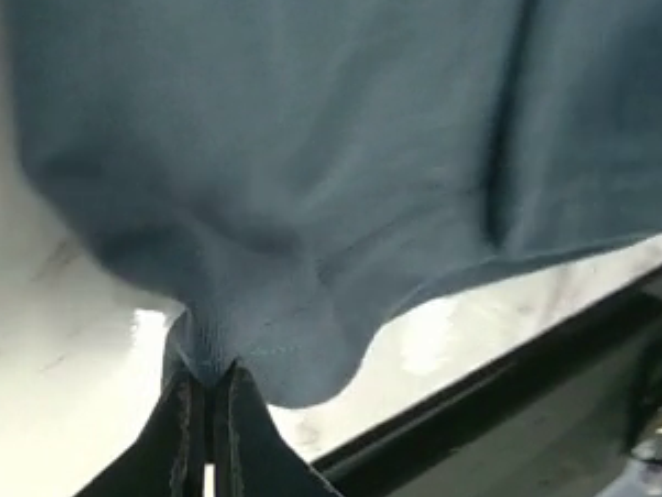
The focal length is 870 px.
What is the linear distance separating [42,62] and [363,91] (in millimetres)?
81

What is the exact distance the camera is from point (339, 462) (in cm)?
27.2

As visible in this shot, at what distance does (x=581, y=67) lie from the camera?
0.249m

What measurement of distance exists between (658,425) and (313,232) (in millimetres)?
344

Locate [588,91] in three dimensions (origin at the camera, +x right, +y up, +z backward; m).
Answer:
(0.072, 0.044, -0.256)

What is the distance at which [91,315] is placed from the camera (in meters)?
0.168

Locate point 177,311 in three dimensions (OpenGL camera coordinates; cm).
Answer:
(-3.3, -1.4, -18.4)

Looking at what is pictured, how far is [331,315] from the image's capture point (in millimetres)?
208

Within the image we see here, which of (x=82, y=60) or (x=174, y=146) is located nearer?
(x=82, y=60)

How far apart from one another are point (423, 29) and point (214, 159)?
63 millimetres

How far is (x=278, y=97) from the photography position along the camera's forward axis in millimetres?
178

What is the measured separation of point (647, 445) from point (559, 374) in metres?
0.148

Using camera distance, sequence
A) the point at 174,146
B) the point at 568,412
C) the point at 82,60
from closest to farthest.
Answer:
1. the point at 82,60
2. the point at 174,146
3. the point at 568,412

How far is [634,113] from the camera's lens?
0.265m

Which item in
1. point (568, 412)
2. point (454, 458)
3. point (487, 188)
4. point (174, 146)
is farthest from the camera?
point (568, 412)

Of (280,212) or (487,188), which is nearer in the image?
(280,212)

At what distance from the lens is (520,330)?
1.058 ft

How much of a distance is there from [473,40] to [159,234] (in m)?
0.098

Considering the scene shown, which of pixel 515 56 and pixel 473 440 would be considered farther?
pixel 473 440

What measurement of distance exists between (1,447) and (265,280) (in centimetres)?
6.4

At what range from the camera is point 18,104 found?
5.36 inches

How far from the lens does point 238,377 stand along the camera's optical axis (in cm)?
13.2

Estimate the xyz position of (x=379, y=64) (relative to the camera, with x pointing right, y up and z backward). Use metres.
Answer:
(0.010, 0.041, -0.196)
